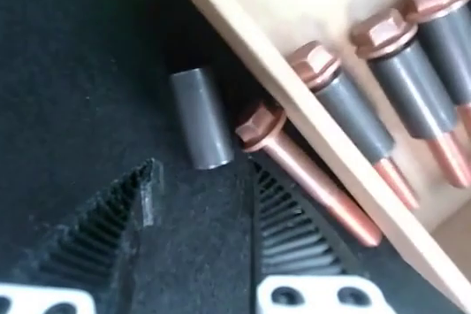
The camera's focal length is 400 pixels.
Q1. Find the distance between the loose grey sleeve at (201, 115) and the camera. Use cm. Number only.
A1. 13.8

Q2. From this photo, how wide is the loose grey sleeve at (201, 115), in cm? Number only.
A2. 1.5

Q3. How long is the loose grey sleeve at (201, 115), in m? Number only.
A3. 0.035

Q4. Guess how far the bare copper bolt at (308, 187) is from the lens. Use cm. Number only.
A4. 15.3

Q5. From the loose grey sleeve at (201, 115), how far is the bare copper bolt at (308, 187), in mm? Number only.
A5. 52

